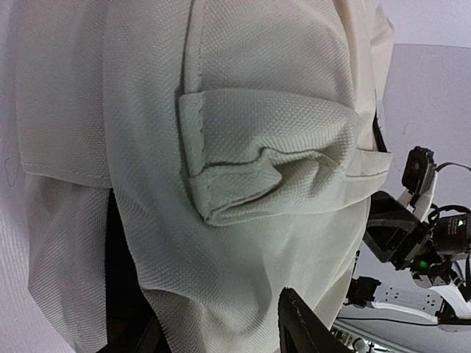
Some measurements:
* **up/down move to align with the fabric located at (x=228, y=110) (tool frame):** 2.7 in up
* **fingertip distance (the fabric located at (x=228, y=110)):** 2.9 in
